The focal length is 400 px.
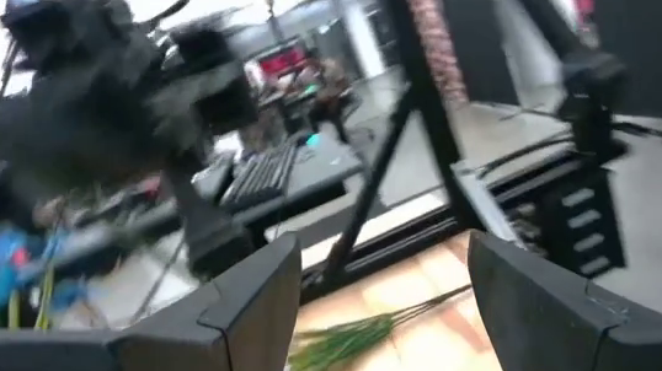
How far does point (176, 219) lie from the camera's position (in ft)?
2.859

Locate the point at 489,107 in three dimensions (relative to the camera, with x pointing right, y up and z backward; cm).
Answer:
(168.3, 83.0, -413.5)

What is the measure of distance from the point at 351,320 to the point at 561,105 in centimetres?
47.0

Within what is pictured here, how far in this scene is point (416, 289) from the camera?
0.515 metres

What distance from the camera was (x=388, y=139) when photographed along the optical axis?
1.792 ft

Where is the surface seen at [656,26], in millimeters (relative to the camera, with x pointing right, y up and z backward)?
(1801, 881, -2077)

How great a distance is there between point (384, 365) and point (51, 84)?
379 millimetres

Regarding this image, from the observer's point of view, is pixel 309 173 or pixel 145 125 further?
pixel 309 173

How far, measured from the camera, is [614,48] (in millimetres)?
2404

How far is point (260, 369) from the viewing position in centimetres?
7.5

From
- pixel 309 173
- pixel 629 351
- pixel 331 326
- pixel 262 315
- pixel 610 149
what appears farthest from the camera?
pixel 309 173

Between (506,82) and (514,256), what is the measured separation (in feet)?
13.598

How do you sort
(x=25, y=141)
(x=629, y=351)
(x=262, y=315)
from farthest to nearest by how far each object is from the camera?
(x=25, y=141)
(x=262, y=315)
(x=629, y=351)

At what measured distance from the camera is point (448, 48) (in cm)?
443.1

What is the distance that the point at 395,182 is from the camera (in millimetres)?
3256

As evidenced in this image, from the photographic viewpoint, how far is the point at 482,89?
13.624 ft

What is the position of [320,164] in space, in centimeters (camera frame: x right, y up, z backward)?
(-2.6, 5.7, -104.8)

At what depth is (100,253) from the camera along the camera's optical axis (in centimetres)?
86.8

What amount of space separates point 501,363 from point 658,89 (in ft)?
9.648

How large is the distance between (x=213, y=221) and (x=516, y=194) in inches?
17.76

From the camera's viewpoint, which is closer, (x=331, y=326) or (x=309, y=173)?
(x=331, y=326)

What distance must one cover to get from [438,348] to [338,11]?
5.130 m

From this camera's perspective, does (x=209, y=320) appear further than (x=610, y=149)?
No
